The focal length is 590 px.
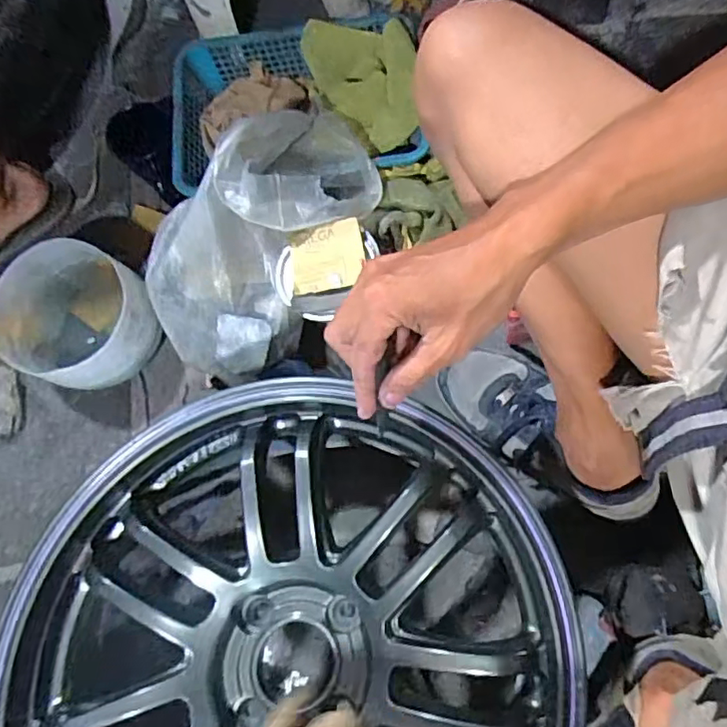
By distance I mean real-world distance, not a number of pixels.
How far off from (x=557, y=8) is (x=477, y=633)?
2.004ft

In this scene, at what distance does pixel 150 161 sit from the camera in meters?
0.73

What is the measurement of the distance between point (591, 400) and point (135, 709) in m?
0.42

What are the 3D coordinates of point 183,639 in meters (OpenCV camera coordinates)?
(-0.129, 0.204, 0.502)

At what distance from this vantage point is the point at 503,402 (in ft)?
2.07

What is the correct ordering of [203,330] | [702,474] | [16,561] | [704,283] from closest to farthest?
[704,283], [702,474], [203,330], [16,561]

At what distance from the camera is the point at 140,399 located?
0.76m

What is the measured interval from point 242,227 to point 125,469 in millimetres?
265

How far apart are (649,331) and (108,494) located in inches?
17.45

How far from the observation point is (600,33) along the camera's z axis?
49.1cm

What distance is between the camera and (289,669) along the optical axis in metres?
0.67

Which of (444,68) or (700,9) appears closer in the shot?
(444,68)

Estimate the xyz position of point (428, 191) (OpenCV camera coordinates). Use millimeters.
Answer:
(79, -207, 681)

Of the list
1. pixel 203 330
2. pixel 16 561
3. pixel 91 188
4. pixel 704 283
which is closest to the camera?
pixel 704 283

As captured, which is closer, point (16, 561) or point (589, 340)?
point (589, 340)

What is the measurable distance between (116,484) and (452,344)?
0.32m

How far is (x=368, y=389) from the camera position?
0.39m

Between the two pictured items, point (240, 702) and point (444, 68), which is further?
point (240, 702)

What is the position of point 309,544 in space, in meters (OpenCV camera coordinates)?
(-0.037, 0.141, 0.502)

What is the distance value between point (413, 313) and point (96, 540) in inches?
13.84

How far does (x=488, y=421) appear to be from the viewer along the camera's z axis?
0.64 m

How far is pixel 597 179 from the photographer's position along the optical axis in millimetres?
314

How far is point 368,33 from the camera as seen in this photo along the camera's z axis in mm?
703
